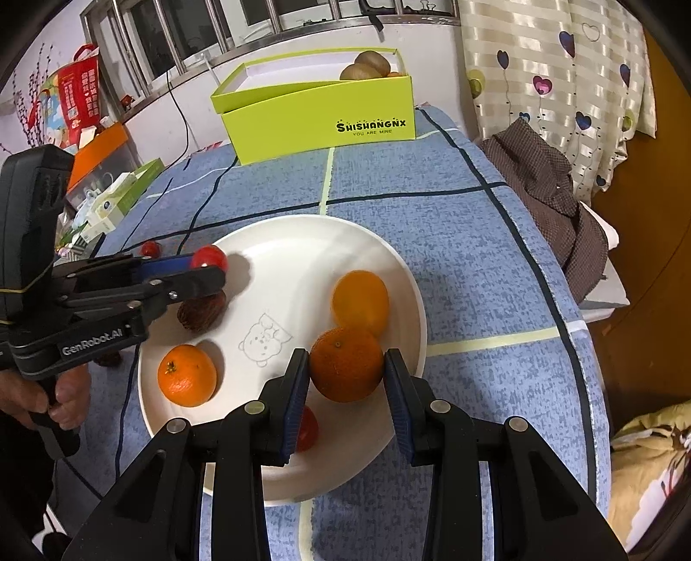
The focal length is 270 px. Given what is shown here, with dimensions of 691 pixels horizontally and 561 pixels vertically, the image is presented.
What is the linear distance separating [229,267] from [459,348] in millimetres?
178

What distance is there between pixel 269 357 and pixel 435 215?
17.2cm

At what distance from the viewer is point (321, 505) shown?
4.00 inches

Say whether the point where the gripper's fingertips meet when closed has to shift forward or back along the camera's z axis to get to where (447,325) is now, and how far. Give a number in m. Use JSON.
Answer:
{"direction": "forward", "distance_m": 0.019}

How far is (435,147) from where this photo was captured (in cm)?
28.0

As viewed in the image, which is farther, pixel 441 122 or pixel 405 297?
pixel 441 122

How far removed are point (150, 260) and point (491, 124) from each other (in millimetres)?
657

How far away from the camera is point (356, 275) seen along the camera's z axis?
14.7 cm

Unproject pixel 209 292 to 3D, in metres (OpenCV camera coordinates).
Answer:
(-0.085, 0.002, 0.153)

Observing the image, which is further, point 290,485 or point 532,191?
point 532,191

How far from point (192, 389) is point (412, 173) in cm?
27.5

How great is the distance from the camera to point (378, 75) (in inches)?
10.47

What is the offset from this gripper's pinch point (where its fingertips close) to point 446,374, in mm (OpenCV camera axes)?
(54, 9, 1)

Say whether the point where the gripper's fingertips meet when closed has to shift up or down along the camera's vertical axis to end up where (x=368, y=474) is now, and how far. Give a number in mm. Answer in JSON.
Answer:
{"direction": "down", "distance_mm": 56}

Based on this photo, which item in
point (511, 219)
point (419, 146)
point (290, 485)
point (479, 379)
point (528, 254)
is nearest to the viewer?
point (290, 485)

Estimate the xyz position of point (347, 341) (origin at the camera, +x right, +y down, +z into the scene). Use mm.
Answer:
(1, 22, 110)

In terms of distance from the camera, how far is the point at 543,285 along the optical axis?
5.68 inches

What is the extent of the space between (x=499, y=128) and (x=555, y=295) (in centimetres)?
53.3

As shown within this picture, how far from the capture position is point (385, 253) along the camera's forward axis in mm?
161

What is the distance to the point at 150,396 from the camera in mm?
132

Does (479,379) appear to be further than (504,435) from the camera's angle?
Yes

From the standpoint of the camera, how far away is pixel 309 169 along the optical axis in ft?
0.995

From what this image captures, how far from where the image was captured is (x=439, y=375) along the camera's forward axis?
131mm

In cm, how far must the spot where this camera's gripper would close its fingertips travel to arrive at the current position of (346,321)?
2.3

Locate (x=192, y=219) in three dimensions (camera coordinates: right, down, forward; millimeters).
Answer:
(-192, -90, 290)

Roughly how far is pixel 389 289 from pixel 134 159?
907mm

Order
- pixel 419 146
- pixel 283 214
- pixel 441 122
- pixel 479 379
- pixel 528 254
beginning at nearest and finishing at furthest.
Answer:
pixel 479 379 → pixel 528 254 → pixel 283 214 → pixel 419 146 → pixel 441 122
